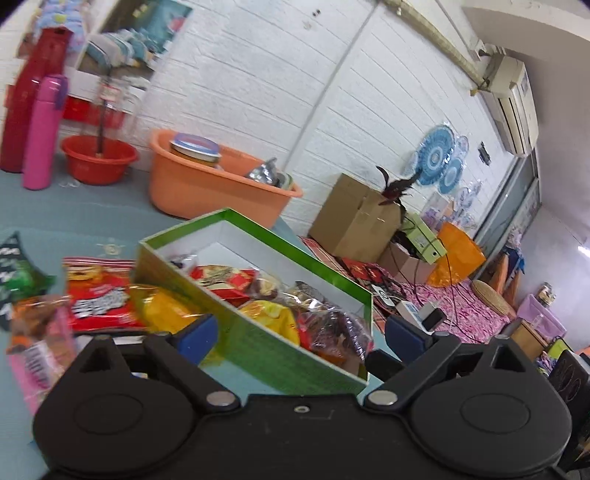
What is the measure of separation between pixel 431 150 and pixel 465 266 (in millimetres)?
603

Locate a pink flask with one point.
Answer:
[44, 129]

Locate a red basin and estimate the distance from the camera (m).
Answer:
(96,161), 0.375 m

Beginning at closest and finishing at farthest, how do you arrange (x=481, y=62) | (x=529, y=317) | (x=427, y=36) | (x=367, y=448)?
(x=367, y=448) < (x=427, y=36) < (x=481, y=62) < (x=529, y=317)

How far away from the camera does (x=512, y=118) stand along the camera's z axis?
1022 millimetres

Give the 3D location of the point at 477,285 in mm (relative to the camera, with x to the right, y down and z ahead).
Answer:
(1280, 236, 1706)

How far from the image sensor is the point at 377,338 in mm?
465

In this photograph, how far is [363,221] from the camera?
0.894 meters

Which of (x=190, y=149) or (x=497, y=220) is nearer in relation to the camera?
(x=190, y=149)

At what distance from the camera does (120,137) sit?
49.0 cm

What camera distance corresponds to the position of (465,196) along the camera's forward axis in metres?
1.492

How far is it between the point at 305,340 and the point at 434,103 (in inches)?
43.69

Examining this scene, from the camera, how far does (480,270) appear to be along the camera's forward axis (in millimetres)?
2444

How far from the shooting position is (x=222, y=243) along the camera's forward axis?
1.565 feet

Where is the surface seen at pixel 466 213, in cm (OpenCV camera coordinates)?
(112.2, -26.8, 162.8)

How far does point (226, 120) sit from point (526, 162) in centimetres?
253.0

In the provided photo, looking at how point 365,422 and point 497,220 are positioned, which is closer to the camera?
point 365,422

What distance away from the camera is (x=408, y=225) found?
1060 mm

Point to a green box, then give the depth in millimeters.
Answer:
(258,347), 262 millimeters

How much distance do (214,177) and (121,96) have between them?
0.937 ft

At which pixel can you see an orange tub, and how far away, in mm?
(207,185), 451 mm
